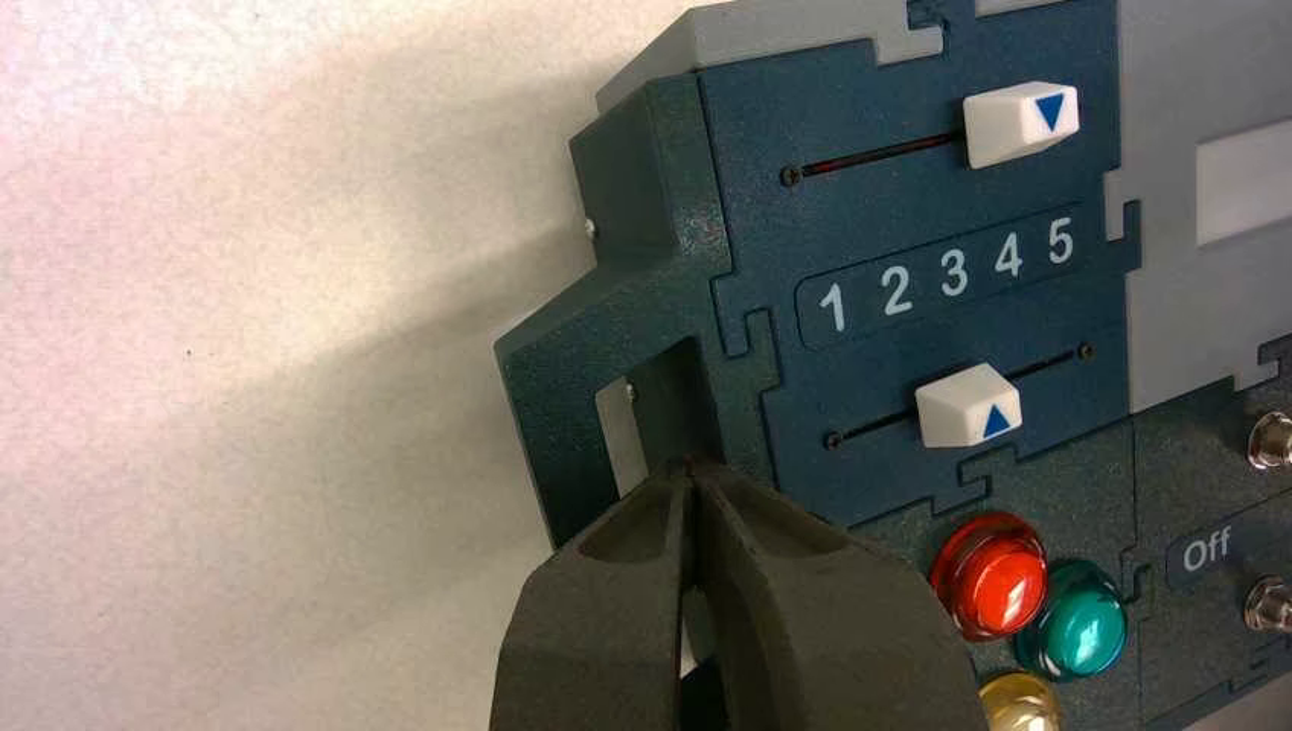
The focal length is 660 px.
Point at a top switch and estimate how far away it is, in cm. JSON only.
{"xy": [1020, 118], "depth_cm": 12.5}
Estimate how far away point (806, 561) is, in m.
0.086
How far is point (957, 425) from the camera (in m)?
0.137
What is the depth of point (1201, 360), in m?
0.173
